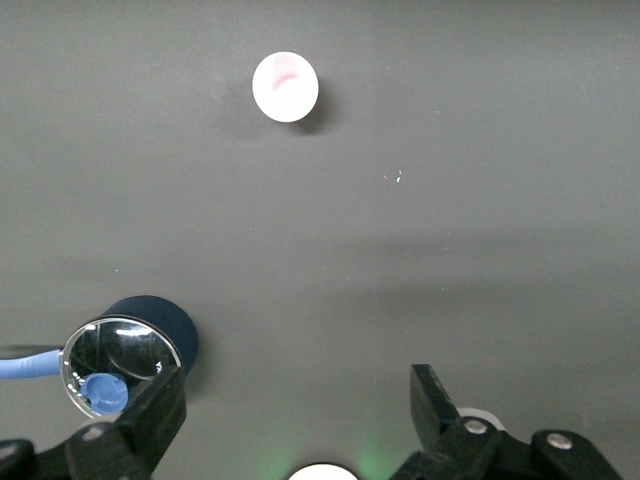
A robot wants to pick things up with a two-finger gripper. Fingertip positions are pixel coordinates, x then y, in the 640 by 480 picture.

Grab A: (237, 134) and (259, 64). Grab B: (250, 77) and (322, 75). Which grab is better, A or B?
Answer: B

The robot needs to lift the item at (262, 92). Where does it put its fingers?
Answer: [[258, 113], [315, 65]]

